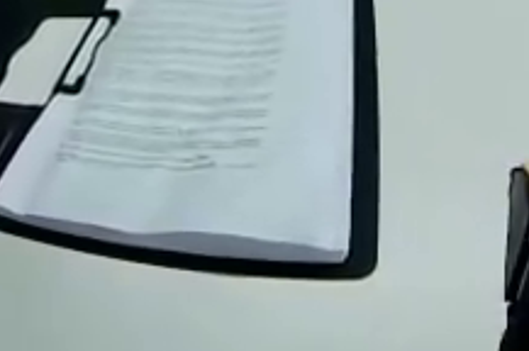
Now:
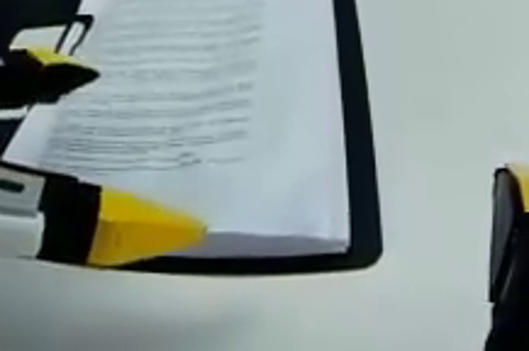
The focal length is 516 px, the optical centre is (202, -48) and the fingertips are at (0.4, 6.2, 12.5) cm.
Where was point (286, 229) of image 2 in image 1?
[289, 236]
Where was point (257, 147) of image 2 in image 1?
[269, 155]
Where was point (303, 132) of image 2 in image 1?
[314, 145]
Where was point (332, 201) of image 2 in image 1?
[336, 212]
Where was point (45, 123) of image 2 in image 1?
[65, 114]
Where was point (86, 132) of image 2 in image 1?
[105, 127]
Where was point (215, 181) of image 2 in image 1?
[227, 185]
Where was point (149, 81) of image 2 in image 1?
[170, 82]
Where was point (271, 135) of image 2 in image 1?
[284, 144]
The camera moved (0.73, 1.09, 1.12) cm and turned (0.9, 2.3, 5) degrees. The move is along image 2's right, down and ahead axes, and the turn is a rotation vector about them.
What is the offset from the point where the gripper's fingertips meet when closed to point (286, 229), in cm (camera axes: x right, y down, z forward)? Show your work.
In image 1: (289, 236)
Lens distortion: too large to triangulate
Estimated depth ≈ 21.5 cm
Right of the camera ≈ 3.9 cm
Down from the camera ≈ 13.0 cm
From the fingertips = (right, down, depth) - fingertips = (3.9, 13.0, 21.5) - (0.4, 6.2, 12.5) = (3.5, 6.8, 9.0) cm
Between the fingers? no
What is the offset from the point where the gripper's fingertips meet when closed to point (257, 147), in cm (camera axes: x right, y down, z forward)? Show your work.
In image 1: (269, 155)
Lens distortion: too large to triangulate
Estimated depth ≈ 26.4 cm
Right of the camera ≈ 3.0 cm
Down from the camera ≈ 10.5 cm
From the fingertips = (right, down, depth) - fingertips = (3.0, 10.5, 26.4) - (0.4, 6.2, 12.5) = (2.6, 4.3, 13.9) cm
Between the fingers? no
